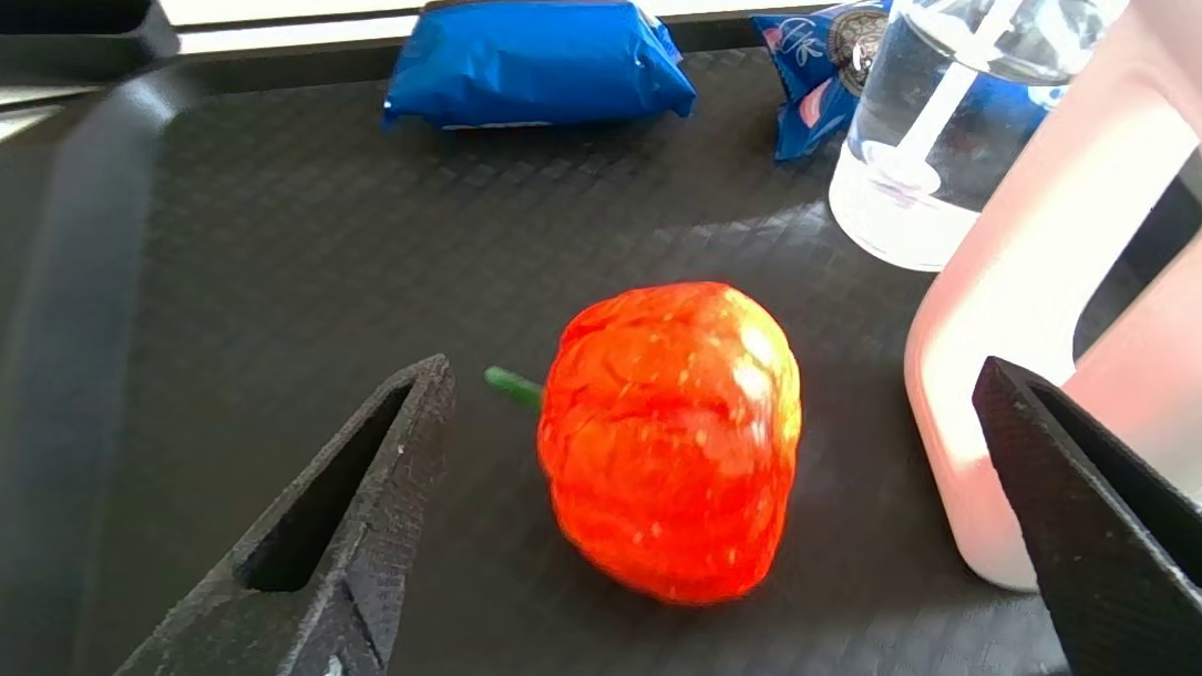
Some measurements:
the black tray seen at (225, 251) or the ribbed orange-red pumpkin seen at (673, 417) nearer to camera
the ribbed orange-red pumpkin
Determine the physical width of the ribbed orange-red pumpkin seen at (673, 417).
0.060 meters
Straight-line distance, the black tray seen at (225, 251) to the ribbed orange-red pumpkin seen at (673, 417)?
0.193 meters
